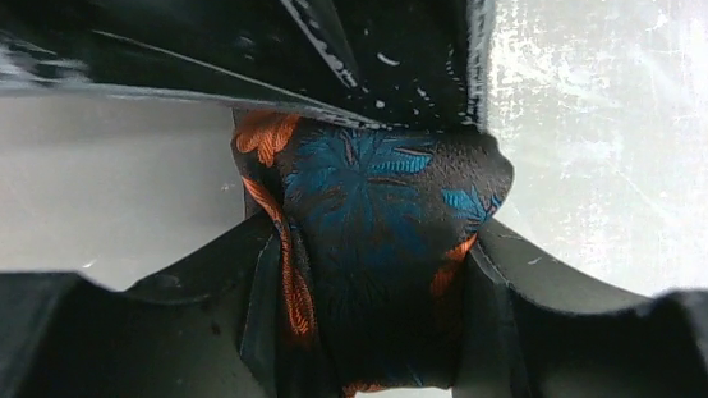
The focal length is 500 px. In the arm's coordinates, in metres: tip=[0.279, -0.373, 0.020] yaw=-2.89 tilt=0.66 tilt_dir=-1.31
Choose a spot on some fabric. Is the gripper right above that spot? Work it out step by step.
Fabric: pixel (377, 213)
Going straight down, the gripper lands at: (373, 189)
Error right in the image ≈ 0.002 m
Error up in the image ≈ 0.015 m (measured in the arm's xy plane; from this camera angle, the point appears below the landing spot)
Image right, in the arm's axes = (cos(yaw), sin(yaw)) = (cos(-2.89), sin(-2.89)) = (-0.969, -0.249)
Image up, in the arm's axes = (-sin(yaw), cos(yaw)) = (0.249, -0.969)
Move = error right × image right + error up × image up = 0.002 × (-0.969, -0.249) + 0.015 × (0.249, -0.969) = (0.002, -0.015) m
New position = tip + move = (0.279, -0.373) + (0.002, -0.015) = (0.281, -0.388) m
Distance to move = √(0.002² + (-0.015)²) = 0.015 m
Lined up (within 0.02 m)? 0.015 < 0.02, so yes
